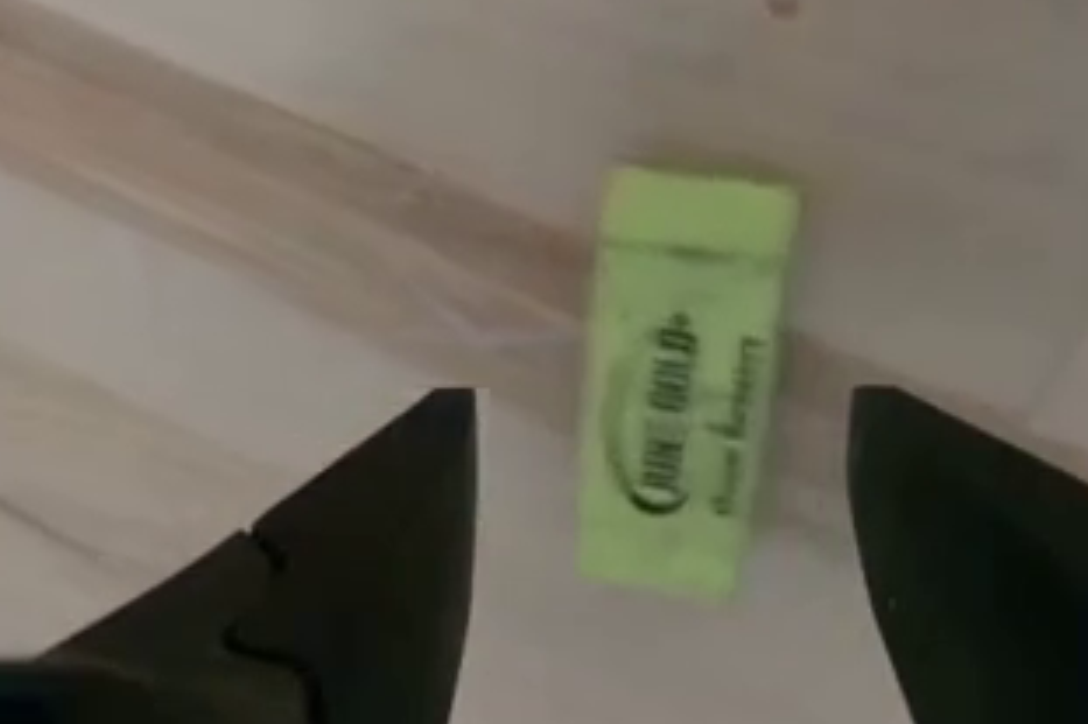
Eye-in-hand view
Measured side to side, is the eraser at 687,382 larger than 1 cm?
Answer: Yep.
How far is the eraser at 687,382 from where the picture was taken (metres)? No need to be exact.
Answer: About 0.12 m.
